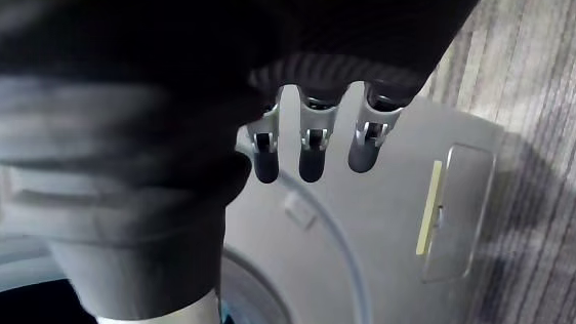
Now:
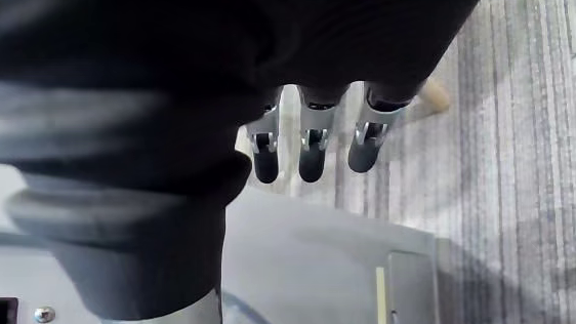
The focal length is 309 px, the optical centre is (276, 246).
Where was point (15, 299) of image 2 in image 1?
hidden
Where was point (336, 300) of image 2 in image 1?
[388, 193]
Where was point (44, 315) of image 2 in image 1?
hidden
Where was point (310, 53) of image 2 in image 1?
on the gripper
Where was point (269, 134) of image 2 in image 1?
on the gripper
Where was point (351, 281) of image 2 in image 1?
[405, 174]
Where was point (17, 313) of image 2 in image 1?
hidden
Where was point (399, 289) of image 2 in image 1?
[451, 185]
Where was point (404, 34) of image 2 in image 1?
on the gripper
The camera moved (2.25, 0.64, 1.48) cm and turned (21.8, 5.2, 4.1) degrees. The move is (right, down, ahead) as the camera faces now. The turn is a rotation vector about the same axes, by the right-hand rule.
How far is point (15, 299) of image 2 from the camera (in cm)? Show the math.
In image 1: hidden, so can't triangulate
Depth by eye ≈ 14.0 cm
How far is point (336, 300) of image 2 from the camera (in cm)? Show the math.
In image 1: (388, 193)
Lens distortion: small
Without the rotation = (388, 193) rotated by (-21.8, -5.2, -4.1) degrees = (358, 305)
Parallax in x = 358 - 336 = 22 px
Pixels from centre = 358 - 276 = 82 px
Depth = (focal length × move right - pixels from centre × move ahead) / parallax = (309 × 2.25 - 82 × 1.48) / 22 = (695.25 - 121.36) / 22 = 573.89 / 22 = 26.1 cm
